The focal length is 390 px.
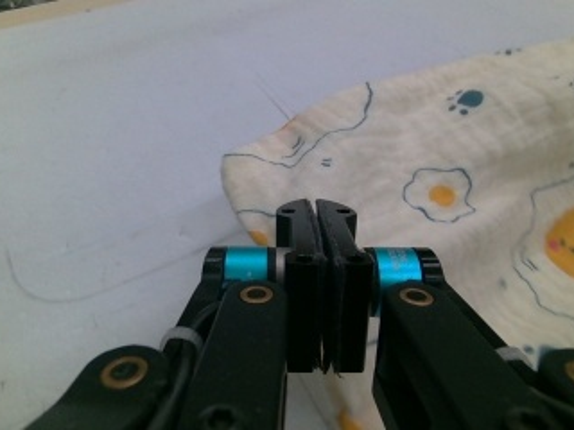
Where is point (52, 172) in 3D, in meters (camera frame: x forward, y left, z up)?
(0.183, 0.113, 0.020)

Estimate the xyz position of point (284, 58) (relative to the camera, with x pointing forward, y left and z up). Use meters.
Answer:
(0.250, 0.002, 0.101)

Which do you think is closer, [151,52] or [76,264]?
[76,264]

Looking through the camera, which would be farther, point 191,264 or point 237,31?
point 237,31

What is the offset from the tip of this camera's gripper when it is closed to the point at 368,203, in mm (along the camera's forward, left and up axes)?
(39, -26, 12)

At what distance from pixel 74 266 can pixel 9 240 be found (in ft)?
0.109

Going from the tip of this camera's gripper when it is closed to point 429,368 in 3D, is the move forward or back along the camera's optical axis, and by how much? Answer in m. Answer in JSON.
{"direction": "back", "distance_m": 0.057}

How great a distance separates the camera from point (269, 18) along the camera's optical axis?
28.0 cm

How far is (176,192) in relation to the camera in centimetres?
17.9

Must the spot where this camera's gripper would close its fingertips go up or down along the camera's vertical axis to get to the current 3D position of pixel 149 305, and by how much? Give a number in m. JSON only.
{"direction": "down", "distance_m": 0.027}

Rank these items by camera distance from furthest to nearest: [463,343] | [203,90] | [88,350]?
[203,90] > [88,350] > [463,343]

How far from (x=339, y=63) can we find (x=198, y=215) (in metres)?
0.144

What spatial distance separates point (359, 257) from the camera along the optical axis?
81mm

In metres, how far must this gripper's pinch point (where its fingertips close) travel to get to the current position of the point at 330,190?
0.046

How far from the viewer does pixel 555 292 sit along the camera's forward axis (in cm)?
15.0

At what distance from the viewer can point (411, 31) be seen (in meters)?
0.277

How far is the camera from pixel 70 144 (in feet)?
0.641

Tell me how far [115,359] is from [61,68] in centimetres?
23.9

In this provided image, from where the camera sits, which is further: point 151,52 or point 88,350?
point 151,52

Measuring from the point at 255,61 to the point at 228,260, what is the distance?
0.637 ft

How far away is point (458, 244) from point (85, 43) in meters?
0.256

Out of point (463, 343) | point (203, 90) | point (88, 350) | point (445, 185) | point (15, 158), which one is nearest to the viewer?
point (463, 343)

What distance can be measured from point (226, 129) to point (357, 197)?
0.291 ft

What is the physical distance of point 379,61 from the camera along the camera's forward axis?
0.252 meters

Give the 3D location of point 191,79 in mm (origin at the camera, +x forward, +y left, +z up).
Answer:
(232, 58, 81)

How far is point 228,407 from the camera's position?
48 mm

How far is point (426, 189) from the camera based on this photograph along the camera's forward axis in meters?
0.155
